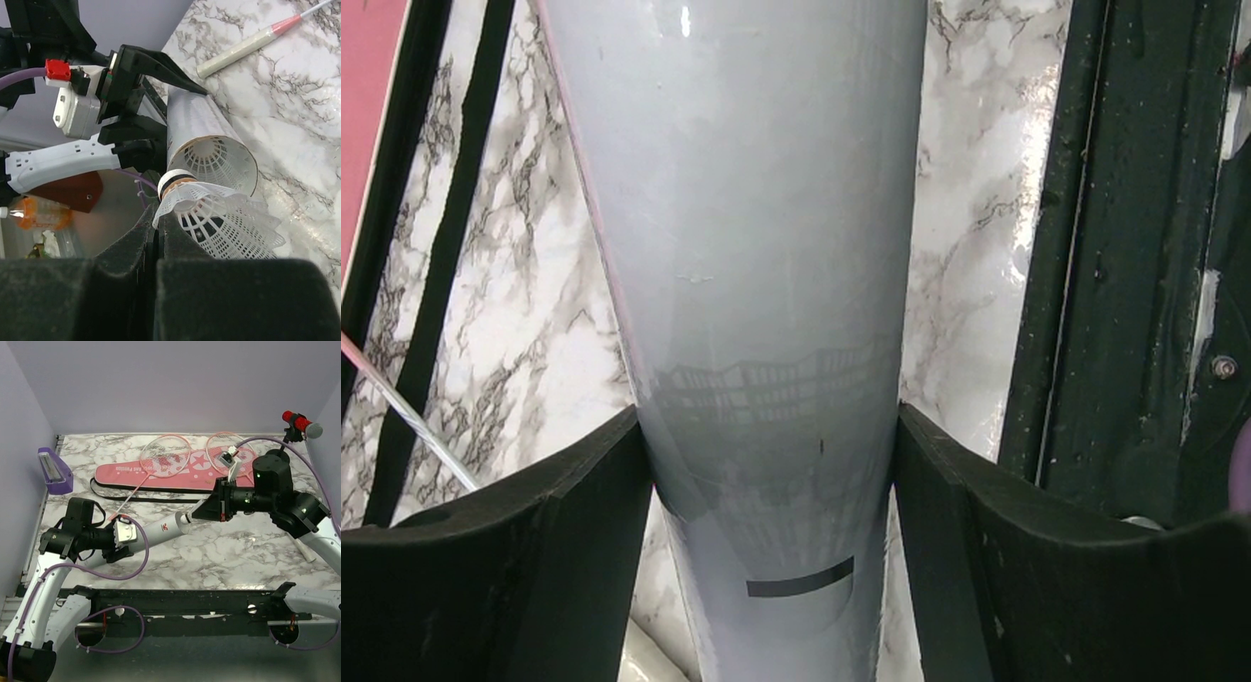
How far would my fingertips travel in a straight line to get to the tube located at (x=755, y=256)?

About 0.071 m straight-line.

